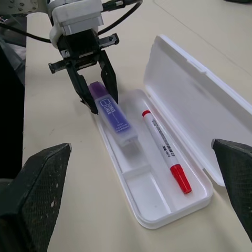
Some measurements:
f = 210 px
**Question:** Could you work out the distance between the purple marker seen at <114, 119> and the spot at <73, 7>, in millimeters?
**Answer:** Roughly 126 mm.

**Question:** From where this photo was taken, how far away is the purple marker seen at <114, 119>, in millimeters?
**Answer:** Somewhere near 254 mm.

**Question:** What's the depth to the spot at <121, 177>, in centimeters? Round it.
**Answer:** About 25 cm.

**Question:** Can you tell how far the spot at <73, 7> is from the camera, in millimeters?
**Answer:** Roughly 199 mm from the viewpoint.

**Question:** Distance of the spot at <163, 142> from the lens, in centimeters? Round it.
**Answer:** 26 cm.

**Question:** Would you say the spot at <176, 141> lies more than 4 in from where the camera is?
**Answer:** yes

